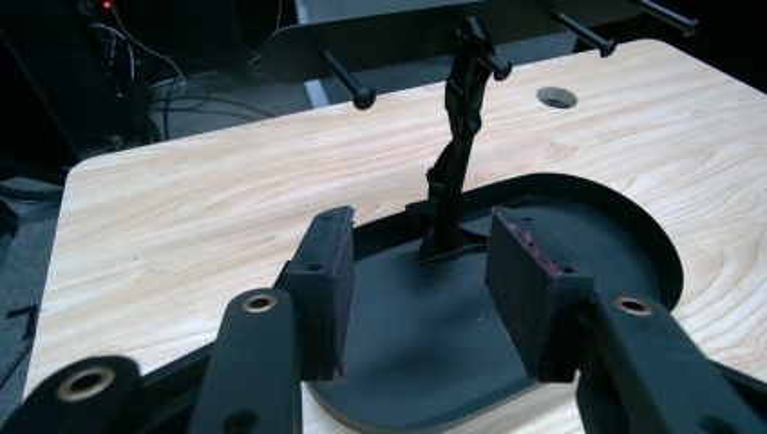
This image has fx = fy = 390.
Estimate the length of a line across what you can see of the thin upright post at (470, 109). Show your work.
Physical span ≈ 11.6 cm
Opposite edges: (450, 256), (482, 27)
Span in pixels = √((482 − 450)² + (256 − 27)²) = 231 px
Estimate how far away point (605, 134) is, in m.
0.437
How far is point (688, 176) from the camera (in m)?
0.393
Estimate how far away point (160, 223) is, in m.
0.345
